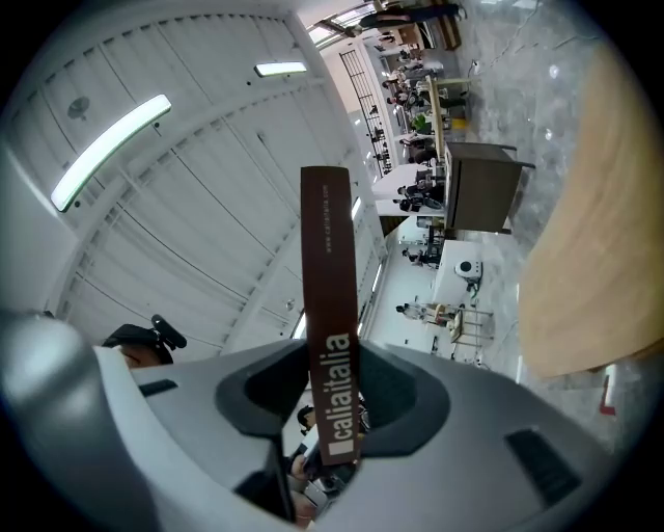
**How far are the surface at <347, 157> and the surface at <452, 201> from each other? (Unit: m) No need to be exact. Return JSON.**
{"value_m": 2.50}

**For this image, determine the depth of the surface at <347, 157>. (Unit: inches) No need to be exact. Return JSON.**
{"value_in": 112}

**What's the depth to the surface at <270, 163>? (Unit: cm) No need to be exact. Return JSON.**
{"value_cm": 163}

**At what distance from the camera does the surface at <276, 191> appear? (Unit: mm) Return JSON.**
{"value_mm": 1791}

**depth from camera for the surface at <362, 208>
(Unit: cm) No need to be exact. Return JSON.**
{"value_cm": 378}

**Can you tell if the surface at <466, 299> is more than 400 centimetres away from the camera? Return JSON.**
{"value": false}

